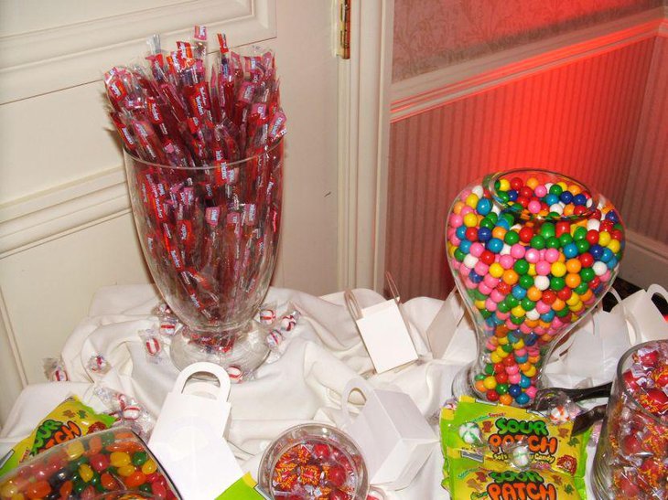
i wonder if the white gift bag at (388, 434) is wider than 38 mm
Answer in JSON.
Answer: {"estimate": true}
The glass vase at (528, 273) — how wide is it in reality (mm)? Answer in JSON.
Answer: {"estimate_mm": 187}
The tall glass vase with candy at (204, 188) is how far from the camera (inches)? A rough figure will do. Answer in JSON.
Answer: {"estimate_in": 43}
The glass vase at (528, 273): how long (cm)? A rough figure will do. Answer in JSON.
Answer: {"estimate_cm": 27}
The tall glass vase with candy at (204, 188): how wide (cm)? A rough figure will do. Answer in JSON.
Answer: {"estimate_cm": 17}
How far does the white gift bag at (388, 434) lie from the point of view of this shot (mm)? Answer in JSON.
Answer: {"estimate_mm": 1119}
